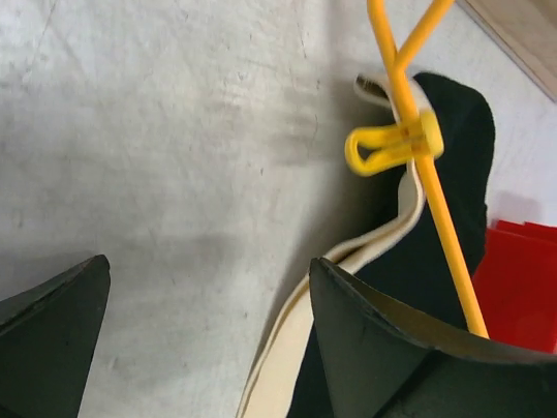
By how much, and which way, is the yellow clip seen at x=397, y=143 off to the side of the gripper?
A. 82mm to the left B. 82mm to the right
B
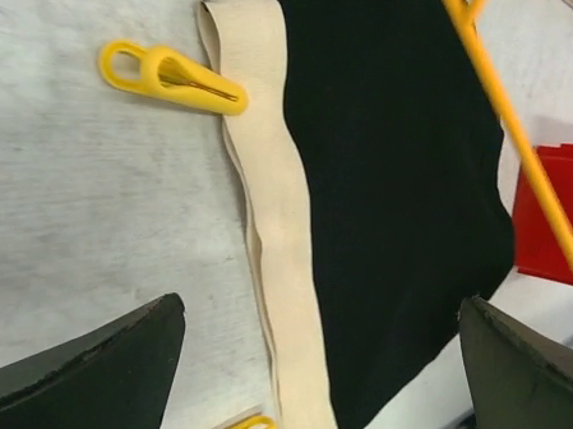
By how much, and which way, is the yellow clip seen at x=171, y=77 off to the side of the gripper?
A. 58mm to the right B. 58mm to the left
B
